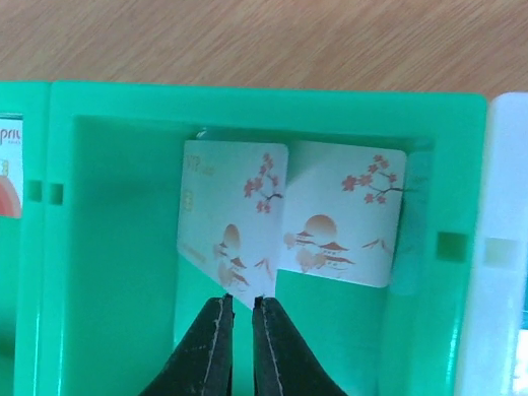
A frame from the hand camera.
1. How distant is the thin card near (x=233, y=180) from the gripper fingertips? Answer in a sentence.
It measures 2.9 in.
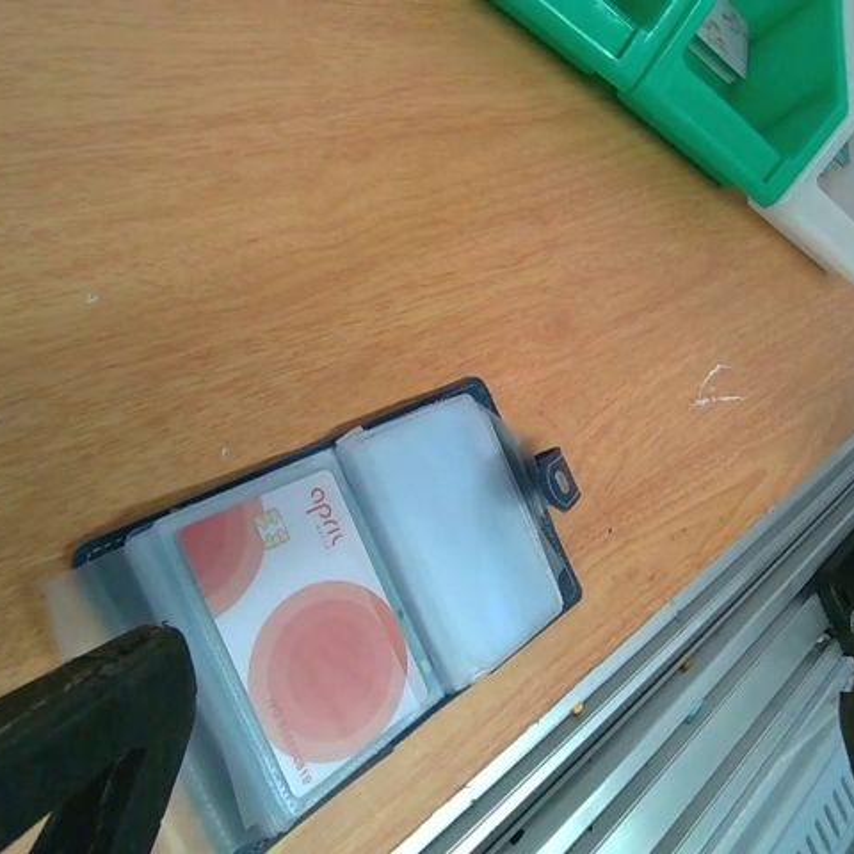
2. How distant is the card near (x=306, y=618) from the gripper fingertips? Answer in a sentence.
It measures 5.5 in.
